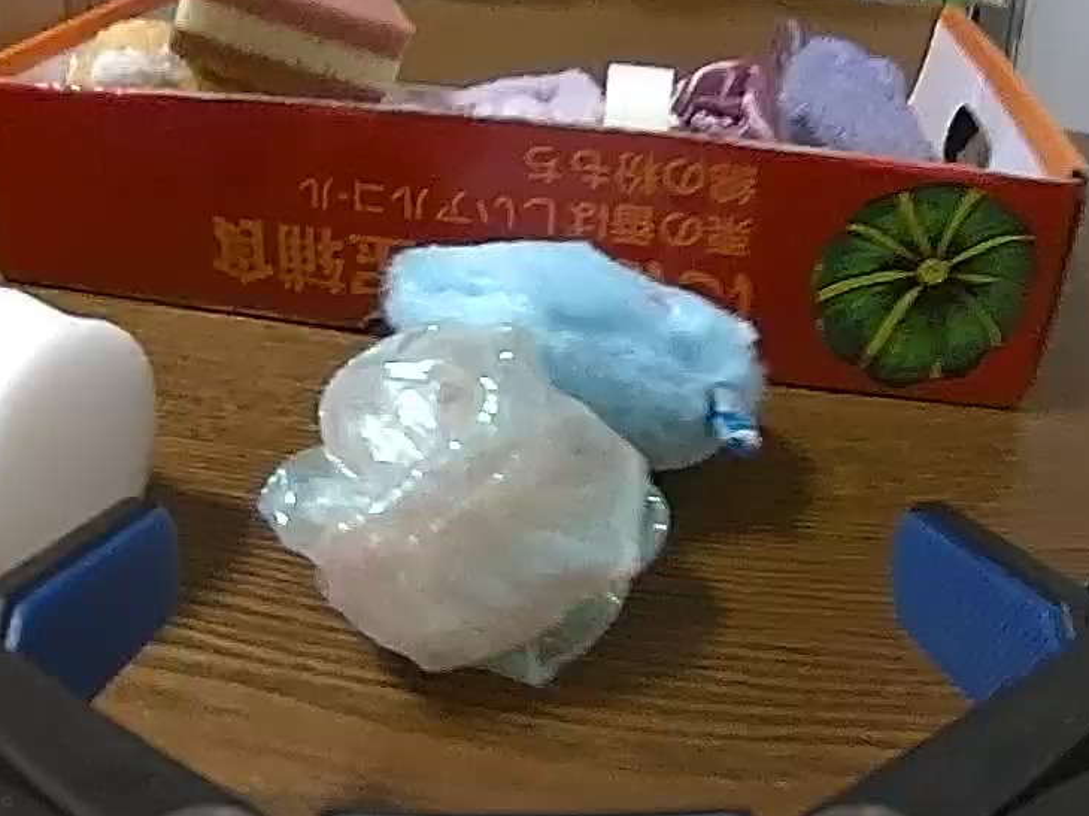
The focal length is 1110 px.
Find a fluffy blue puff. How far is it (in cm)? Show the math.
Pixel: (579, 345)
Endpoints: (420, 247), (759, 427)
Size in pixels = sqrt((759 - 420)^2 + (427 - 247)^2) = 384 px
Physical size ≈ 8.2 cm
Distance = focal length * physical size / size in pixels = 1110 * 8.2 / 384 = 23.7 cm
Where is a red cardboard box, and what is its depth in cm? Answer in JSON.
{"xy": [536, 172], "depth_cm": 28.7}
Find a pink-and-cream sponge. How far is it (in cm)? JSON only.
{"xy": [288, 14], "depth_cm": 32.2}
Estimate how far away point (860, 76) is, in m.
0.376
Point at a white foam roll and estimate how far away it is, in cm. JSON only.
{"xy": [14, 434], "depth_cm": 18.8}
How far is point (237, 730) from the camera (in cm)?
18.7
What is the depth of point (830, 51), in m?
0.397
